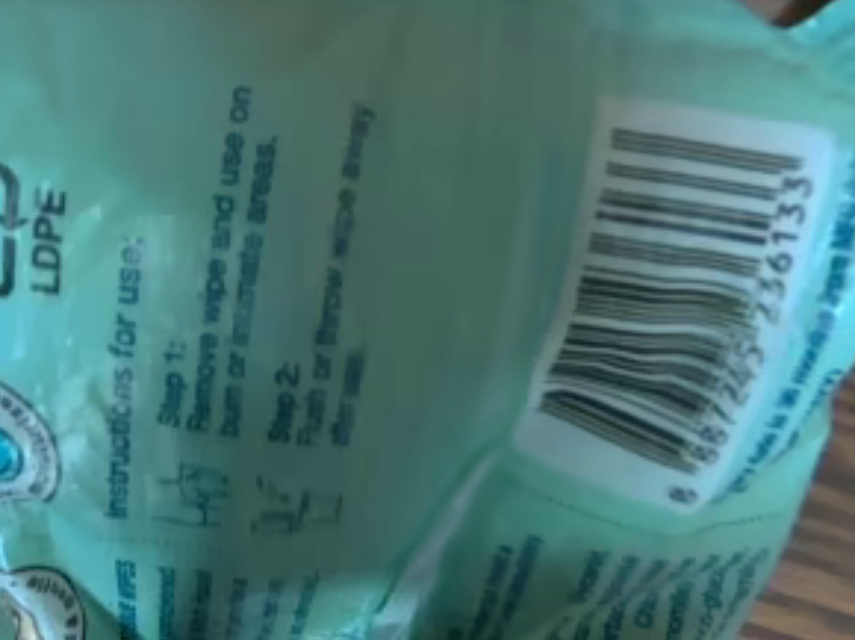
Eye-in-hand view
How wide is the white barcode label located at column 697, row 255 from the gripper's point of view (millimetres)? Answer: 19
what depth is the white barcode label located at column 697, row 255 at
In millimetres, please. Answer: 76
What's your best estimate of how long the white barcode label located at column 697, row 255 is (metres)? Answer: 0.033
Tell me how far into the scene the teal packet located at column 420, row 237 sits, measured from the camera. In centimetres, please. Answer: 7.5
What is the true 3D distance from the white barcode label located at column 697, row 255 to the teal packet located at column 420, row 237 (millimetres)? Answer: 22
